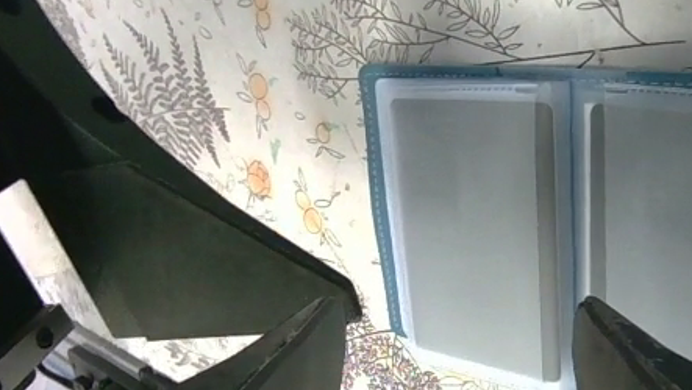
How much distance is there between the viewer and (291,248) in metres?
0.173

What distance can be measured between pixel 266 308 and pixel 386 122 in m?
0.073

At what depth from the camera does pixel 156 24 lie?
0.349m

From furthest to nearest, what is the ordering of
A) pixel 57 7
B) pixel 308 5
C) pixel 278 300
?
pixel 57 7 → pixel 308 5 → pixel 278 300

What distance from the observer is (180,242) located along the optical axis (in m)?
0.178

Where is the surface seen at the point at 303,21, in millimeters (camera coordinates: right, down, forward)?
(-15, -65, 261)

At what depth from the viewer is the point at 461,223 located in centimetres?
20.6

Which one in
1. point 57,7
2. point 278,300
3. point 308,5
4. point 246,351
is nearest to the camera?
point 246,351

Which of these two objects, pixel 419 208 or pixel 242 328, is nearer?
pixel 242 328

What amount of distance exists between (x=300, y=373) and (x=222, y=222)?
0.067 meters

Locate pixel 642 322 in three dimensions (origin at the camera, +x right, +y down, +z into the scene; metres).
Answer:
(0.080, 0.034, 0.171)

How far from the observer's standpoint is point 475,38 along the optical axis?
0.201 meters

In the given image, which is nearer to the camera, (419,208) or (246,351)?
(246,351)

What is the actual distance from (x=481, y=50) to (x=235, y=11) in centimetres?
13.1

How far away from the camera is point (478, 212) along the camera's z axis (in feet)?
0.657

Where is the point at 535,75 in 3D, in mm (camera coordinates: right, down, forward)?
(53, -34, 187)

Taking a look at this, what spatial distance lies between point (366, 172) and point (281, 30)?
6.6 centimetres

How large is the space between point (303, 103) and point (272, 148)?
3.4 centimetres

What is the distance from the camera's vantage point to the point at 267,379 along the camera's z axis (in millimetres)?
97

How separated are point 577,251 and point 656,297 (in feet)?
0.082

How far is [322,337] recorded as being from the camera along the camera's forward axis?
0.129 meters

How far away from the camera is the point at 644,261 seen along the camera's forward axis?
0.546 feet
